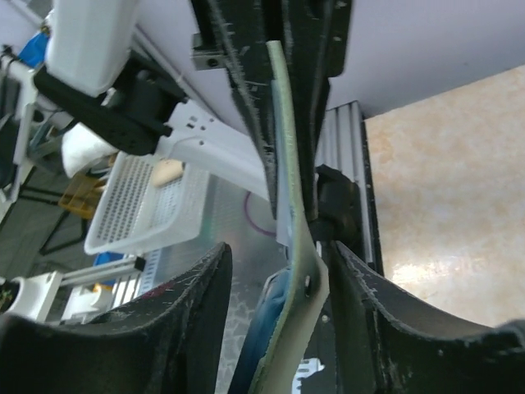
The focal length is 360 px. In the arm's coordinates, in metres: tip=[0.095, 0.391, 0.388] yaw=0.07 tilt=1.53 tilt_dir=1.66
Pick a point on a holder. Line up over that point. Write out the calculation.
Holder: at (296, 272)
Spot straight below the gripper: (425, 389)
Error right in the image ≈ 0.024 m (measured parallel to the ground, though from here the point appears left of the landing spot)
Error up in the image ≈ -0.031 m (measured parallel to the ground, though from here the point appears above the landing spot)
Image right, in the arm's axes = (cos(yaw), sin(yaw)) = (cos(0.07), sin(0.07)) = (0.998, 0.070)
Image up, in the arm's axes = (-sin(yaw), cos(yaw)) = (-0.070, 0.998)
Move = error right × image right + error up × image up = 0.024 × (0.998, 0.070) + (-0.031) × (-0.070, 0.998) = (0.026, -0.029) m
Goal = tip + move = (0.095, 0.391) + (0.026, -0.029) = (0.121, 0.362) m
Distance to move = √(0.026² + (-0.029)²) = 0.039 m
Lined up already (within 0.02 m)? 0.039 ≥ 0.02, so no
